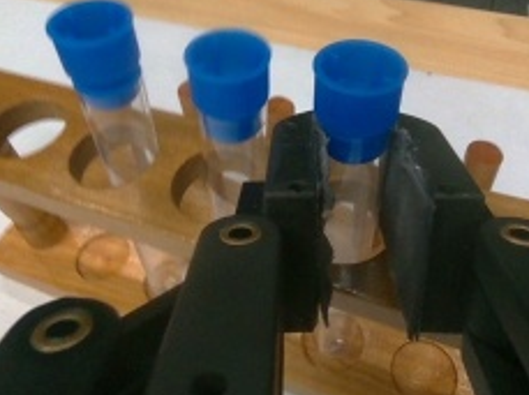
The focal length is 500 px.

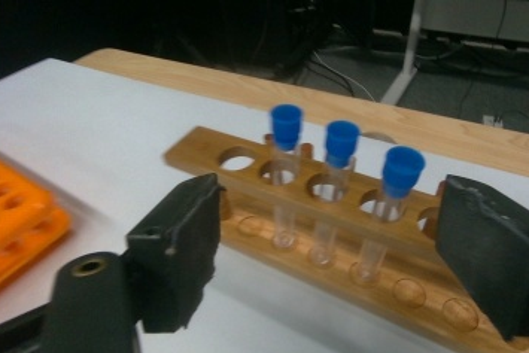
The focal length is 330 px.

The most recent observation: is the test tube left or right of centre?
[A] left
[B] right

[B]

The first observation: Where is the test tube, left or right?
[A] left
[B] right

[B]

